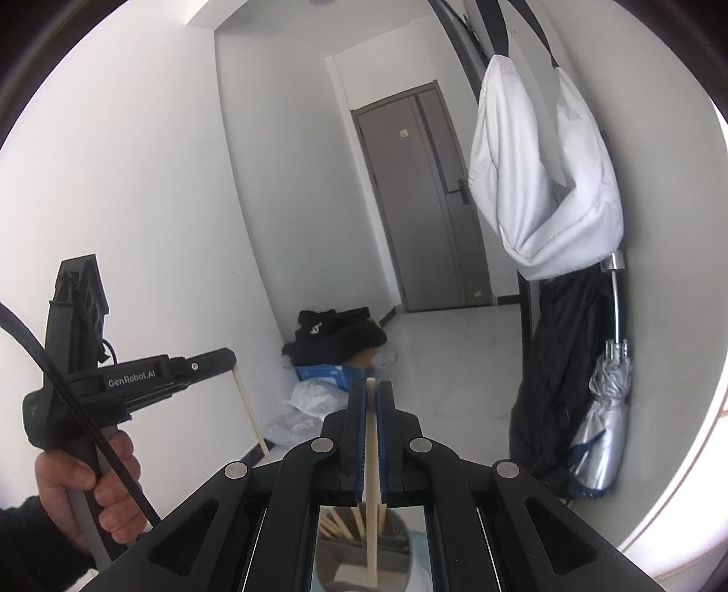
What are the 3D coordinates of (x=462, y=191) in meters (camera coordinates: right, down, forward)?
(0.736, -1.014, 2.041)

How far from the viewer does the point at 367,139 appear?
2.18m

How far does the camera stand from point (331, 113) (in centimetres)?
196.0

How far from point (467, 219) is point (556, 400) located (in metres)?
2.09

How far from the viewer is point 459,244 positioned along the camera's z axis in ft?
7.35

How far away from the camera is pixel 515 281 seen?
7.013ft

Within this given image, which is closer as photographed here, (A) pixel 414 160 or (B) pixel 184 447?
(B) pixel 184 447

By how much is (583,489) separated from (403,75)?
2.80 meters

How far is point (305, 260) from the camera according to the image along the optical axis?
1656 mm

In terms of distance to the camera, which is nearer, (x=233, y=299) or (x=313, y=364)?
(x=233, y=299)

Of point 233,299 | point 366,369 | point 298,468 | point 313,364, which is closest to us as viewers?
point 298,468

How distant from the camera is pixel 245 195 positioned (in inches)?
49.32

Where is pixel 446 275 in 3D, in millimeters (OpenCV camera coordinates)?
(659, -359, 2408)

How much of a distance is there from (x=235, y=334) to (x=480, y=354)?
1349 mm

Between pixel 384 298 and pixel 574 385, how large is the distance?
2.26 meters

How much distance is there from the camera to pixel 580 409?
290mm

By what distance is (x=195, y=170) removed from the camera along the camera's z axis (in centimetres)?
95.8

